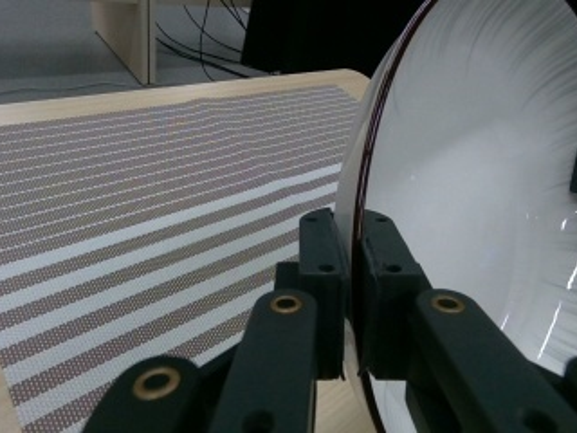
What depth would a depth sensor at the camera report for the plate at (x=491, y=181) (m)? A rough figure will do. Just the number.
0.18
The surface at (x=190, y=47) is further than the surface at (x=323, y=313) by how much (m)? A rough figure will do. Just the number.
1.94
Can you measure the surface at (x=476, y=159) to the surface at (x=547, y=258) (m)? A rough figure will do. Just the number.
0.07
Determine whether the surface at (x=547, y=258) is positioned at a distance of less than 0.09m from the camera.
no
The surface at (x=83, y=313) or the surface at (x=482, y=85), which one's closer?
surface at (x=482, y=85)
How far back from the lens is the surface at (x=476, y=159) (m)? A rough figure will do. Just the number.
0.17
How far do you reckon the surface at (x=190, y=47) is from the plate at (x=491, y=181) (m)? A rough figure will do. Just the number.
2.11
